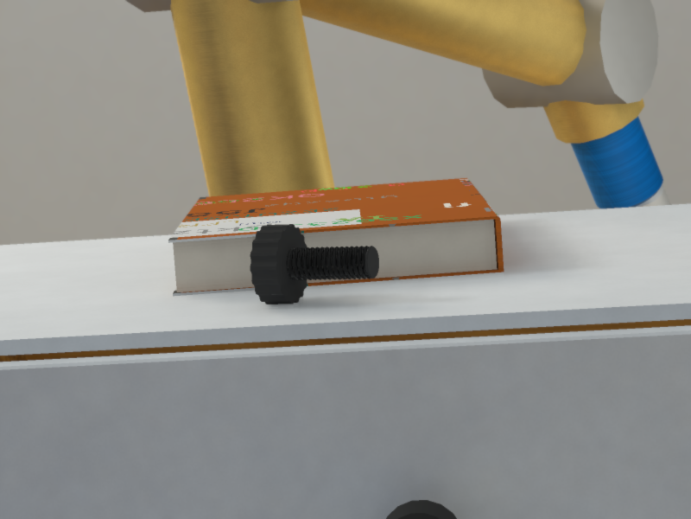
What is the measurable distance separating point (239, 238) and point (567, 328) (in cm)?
25.4

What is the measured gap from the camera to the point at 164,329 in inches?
27.60

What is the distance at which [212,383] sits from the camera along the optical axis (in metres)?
0.686

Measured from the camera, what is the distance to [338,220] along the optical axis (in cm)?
81.4

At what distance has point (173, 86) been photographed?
473.9 centimetres

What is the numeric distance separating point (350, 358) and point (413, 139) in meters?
3.934

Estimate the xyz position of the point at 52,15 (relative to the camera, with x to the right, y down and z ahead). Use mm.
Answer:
(-685, -570, 4799)

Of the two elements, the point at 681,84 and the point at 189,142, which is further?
the point at 189,142

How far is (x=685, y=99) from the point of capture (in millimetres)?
4420

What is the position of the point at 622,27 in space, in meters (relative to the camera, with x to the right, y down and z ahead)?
(0.215, -0.180, 1.595)

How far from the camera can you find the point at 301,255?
73.5 cm

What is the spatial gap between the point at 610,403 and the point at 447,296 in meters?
0.086

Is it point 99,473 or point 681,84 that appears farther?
point 681,84

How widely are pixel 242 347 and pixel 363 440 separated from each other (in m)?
0.333

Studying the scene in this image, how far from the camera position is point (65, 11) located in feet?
15.710

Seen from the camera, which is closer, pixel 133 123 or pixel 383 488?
pixel 383 488

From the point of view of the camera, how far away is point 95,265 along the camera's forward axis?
35.88 inches
